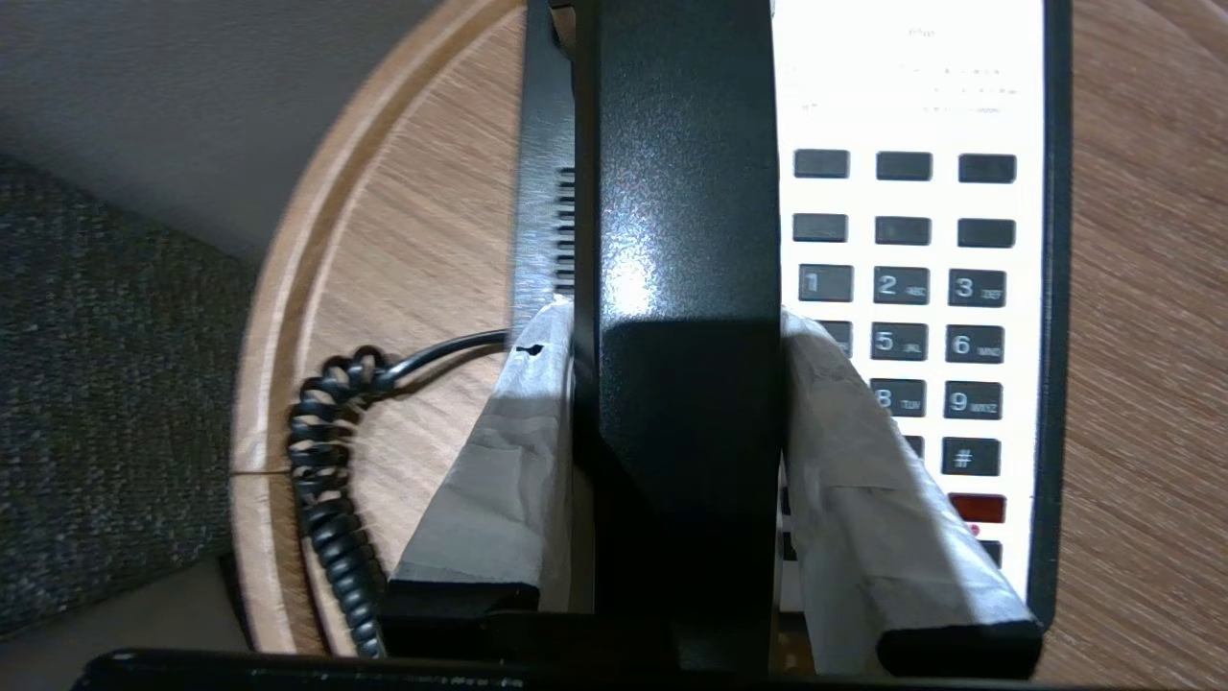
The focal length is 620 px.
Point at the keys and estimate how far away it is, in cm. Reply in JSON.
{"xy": [902, 287], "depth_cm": 16.6}
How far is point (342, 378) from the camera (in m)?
0.201
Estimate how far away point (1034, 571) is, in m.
0.163
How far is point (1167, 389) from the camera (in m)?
0.204
